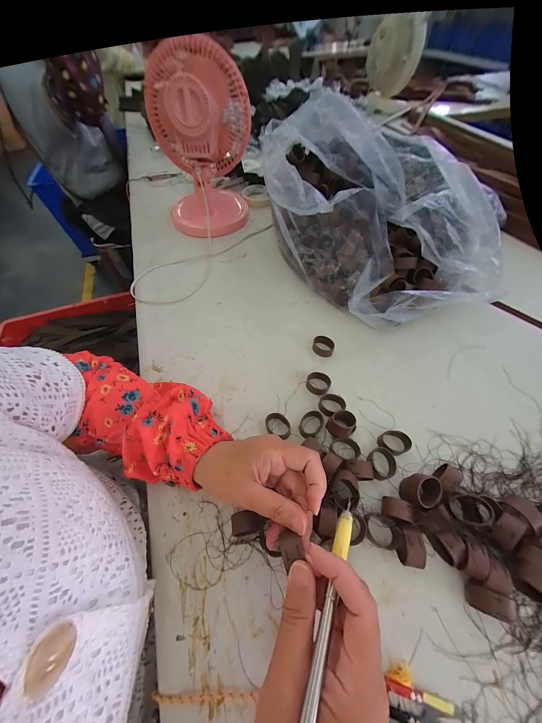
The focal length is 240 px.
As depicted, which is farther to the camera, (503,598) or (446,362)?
(446,362)

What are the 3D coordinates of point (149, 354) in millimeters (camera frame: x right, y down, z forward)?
(-195, -10, 382)

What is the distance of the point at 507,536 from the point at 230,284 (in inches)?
20.47

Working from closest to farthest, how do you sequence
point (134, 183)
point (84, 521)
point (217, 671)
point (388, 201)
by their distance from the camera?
point (84, 521) → point (217, 671) → point (388, 201) → point (134, 183)

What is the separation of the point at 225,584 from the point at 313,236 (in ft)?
1.682

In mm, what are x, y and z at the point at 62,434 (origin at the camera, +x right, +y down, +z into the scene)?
(-220, 76, 252)

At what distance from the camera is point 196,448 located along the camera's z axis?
0.772ft

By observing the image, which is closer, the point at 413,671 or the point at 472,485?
the point at 413,671

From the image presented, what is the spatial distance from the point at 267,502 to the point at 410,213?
45.6 cm

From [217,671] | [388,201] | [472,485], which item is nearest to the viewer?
[217,671]

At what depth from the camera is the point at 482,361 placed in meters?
0.373

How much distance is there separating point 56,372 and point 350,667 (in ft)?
1.106

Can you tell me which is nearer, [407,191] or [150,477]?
[150,477]

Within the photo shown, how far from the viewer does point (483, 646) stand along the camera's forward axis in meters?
0.216

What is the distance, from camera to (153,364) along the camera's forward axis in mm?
376

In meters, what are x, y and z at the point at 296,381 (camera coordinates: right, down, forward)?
(0.039, 0.031, 0.368)

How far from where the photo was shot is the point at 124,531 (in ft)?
0.716

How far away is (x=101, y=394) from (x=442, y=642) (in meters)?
0.419

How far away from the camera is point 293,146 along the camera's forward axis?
462 millimetres

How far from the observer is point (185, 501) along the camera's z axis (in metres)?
0.280

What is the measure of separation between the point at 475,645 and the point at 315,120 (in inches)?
25.67

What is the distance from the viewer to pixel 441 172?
398 mm

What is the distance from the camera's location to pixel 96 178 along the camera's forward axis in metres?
0.814
